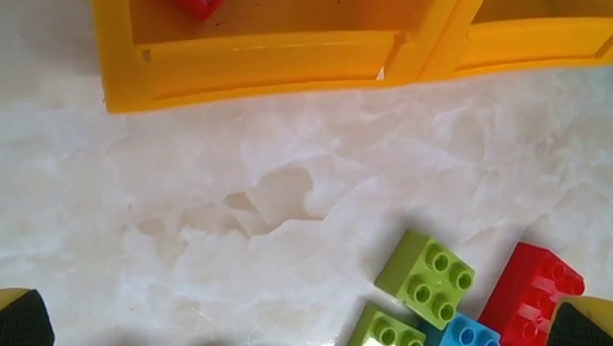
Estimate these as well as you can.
Question: If this photo were flipped vertically, top to bottom, would the loose red brick at (529, 296) be on the left or right side of the lime green brick at (424, 274)?
Answer: Right.

Question: Interpolating halfway from the lime green brick at (424, 274) toward the loose red brick at (529, 296), is the new point to the left or right of where you started?
Answer: Right.

